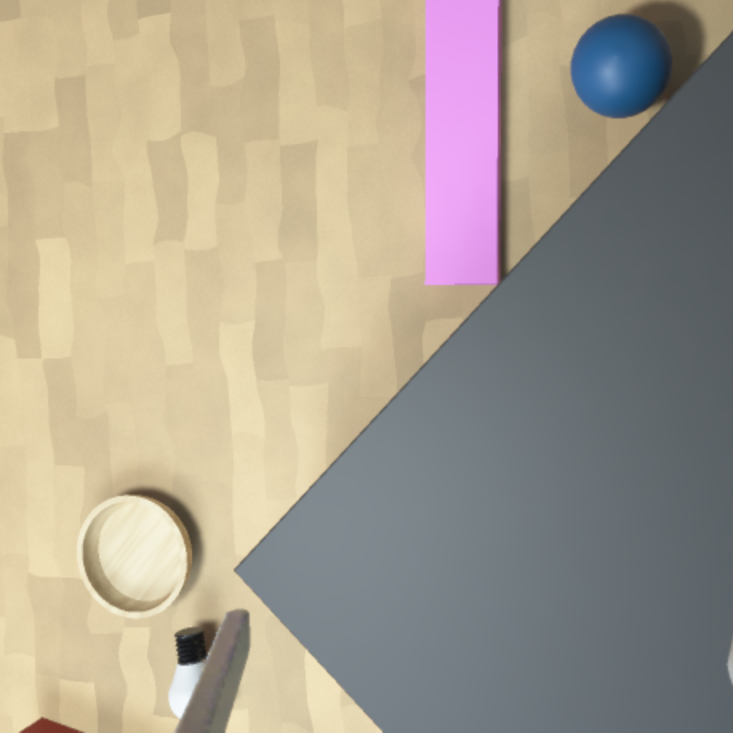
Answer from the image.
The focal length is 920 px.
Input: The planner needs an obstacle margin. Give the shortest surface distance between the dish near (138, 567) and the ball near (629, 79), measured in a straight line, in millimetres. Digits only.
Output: 228
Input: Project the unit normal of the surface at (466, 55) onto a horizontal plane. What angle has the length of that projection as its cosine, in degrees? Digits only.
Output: 90
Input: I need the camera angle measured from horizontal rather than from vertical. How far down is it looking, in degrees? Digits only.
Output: 71
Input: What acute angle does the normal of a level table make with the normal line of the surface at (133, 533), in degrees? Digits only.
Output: 0
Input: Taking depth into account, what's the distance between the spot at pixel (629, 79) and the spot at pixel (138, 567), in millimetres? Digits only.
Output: 276
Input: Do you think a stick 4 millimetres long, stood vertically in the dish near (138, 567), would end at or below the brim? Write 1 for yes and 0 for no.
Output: 1
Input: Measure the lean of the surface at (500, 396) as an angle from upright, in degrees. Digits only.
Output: 90
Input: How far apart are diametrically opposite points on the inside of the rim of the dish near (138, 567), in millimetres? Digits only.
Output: 46
